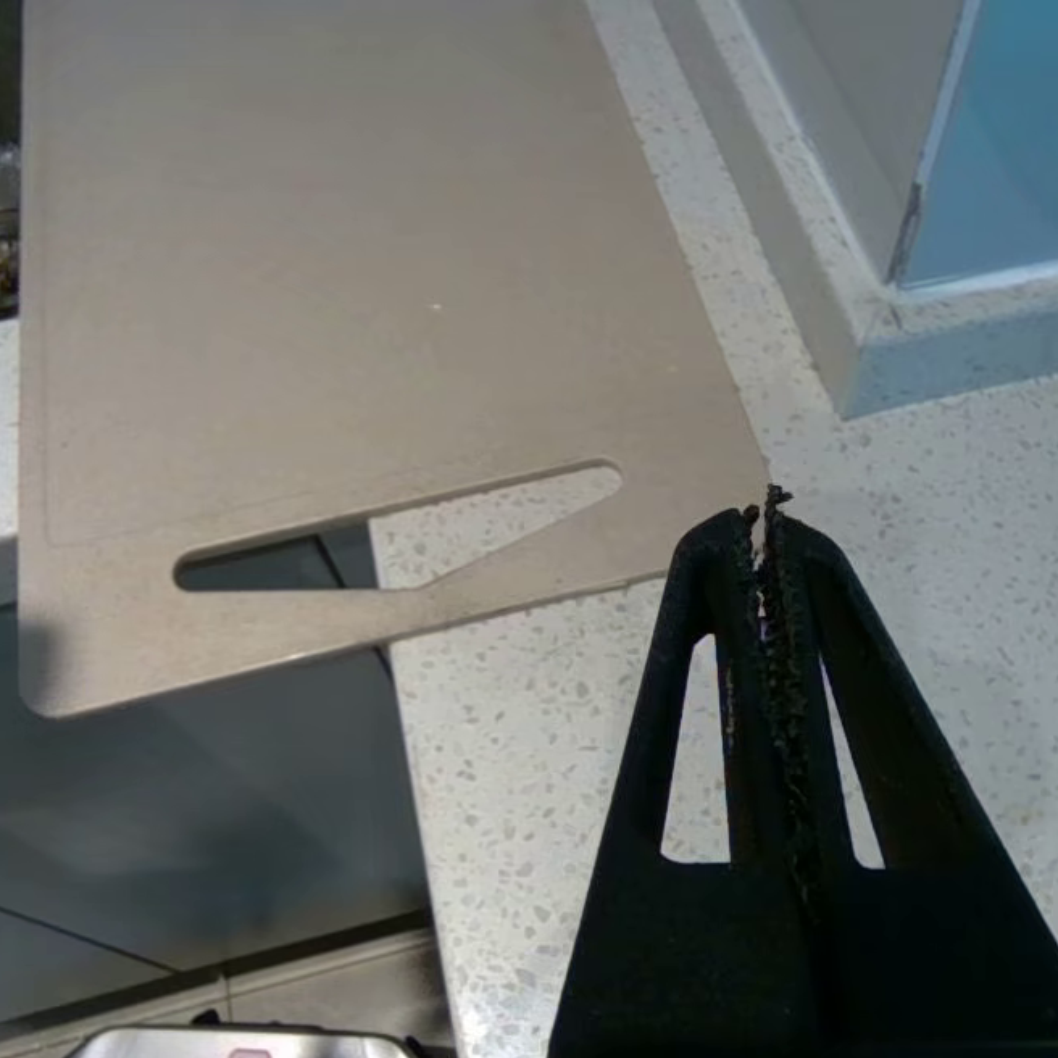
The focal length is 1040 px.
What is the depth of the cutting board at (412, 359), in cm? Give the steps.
Real size: about 26.3 cm
Edges: (20, 359), (724, 359)
Size in the image = 724 - 20 = 704 px
Depth = focal length * real size / size in the image = 1040 * 26.3 / 704 = 38.9 cm
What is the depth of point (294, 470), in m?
0.36
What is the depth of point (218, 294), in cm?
40.0
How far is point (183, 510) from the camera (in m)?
0.36
